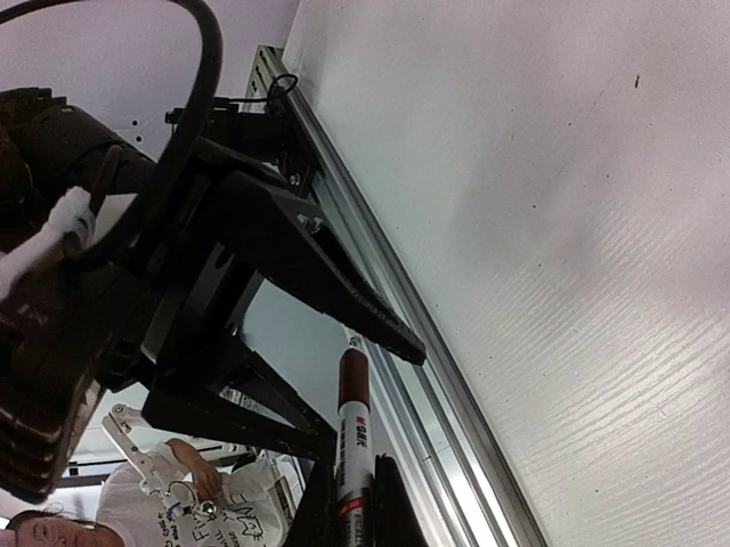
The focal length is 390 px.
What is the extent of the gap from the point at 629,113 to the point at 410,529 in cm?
18.6

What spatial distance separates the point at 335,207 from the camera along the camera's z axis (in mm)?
384

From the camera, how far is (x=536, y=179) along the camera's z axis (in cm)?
19.5

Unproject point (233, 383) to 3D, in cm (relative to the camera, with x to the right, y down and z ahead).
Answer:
(-5.7, 5.0, 17.1)

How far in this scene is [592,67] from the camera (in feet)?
0.50

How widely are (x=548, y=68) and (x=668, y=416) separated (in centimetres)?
18.6

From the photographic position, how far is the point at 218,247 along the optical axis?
121mm

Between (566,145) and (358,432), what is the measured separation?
16.9cm

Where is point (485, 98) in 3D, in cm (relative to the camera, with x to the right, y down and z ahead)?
(8.0, -11.0, 22.0)

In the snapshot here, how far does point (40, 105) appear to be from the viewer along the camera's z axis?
0.484ft

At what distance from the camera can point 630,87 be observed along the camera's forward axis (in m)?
0.14

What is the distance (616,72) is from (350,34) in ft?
0.96

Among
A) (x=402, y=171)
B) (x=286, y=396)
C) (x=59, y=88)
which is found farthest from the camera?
(x=59, y=88)

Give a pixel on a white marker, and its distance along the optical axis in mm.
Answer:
[355,425], 112 mm

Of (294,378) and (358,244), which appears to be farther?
(294,378)

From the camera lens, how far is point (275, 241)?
4.54 inches

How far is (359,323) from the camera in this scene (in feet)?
0.41

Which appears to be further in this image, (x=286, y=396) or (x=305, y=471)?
(x=305, y=471)
